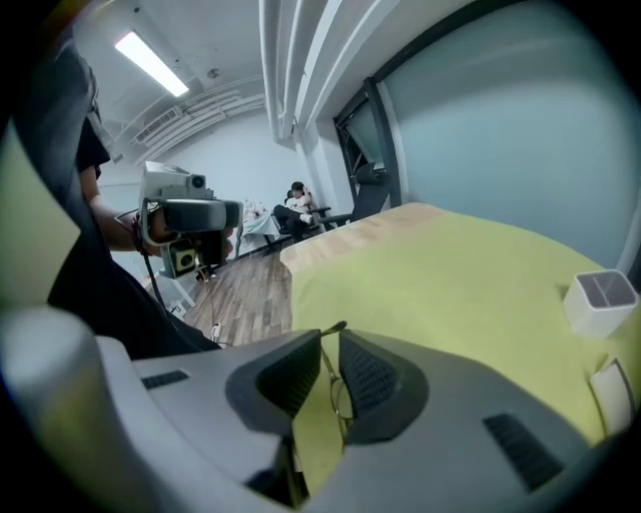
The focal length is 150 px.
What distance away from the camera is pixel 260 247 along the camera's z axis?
297.8 centimetres

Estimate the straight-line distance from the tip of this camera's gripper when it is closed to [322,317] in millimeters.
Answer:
196

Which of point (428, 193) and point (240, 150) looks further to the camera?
point (240, 150)

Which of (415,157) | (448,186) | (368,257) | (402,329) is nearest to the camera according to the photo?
(402,329)

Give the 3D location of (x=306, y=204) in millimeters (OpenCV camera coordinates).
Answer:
(-249, -752, 2266)

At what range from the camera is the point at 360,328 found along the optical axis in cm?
24.1

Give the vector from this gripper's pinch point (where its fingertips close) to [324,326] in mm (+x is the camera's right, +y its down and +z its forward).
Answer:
(9, 84, 161)

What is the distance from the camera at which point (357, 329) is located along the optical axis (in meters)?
0.242

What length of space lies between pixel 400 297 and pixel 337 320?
132 mm

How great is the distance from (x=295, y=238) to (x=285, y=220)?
0.294 meters

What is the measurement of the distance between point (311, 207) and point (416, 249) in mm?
2155

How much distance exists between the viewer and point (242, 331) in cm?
127.3

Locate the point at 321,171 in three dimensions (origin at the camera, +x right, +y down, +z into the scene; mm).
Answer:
(-32, -1282, 2198)

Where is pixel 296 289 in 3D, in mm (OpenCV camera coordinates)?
(-70, 96, 393)

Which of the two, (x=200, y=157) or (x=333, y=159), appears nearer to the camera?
(x=333, y=159)

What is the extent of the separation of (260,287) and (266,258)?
0.892 m

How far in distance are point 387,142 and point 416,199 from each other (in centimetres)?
55.6

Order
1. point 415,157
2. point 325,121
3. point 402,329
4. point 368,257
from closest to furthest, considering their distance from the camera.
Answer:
point 402,329
point 368,257
point 415,157
point 325,121

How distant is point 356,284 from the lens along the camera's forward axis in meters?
0.345

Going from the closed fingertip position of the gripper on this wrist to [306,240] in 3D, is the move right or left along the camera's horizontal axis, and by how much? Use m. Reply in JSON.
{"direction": "left", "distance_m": 0.068}

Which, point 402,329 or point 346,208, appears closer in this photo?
point 402,329

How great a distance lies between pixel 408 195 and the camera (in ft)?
4.046

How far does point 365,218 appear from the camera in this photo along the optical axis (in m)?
0.734

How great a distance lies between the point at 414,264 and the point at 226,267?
11.216 ft

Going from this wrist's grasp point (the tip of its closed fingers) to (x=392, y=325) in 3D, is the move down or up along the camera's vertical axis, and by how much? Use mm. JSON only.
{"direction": "down", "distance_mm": 68}

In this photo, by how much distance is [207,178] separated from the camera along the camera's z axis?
2.303 m

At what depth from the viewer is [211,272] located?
2.796 metres
